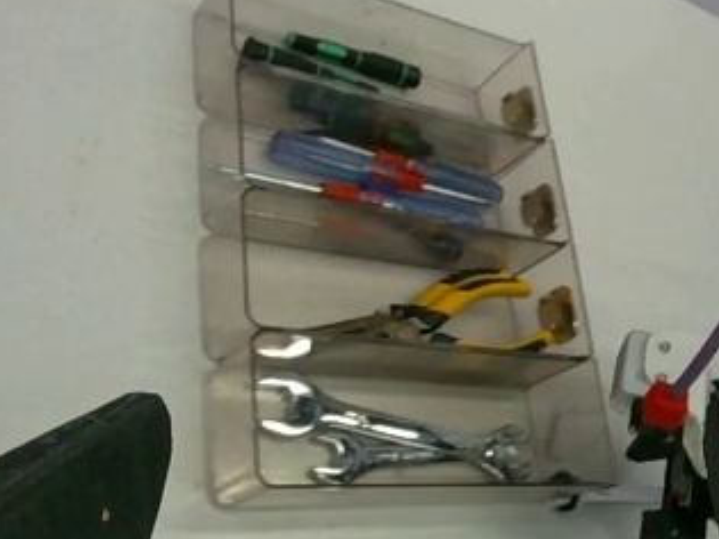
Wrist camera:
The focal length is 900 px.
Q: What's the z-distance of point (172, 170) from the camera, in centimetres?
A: The depth is 52.2 cm.
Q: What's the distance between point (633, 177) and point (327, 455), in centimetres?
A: roughly 39.4 cm
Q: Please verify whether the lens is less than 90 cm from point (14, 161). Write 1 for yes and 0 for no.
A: 1
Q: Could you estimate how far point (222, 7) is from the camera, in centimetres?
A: Roughly 52.8 cm from the viewpoint.
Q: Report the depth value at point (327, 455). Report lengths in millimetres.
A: Its depth is about 494 mm.
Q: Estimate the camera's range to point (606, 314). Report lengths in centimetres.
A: Point (606, 314) sits about 65.5 cm away.
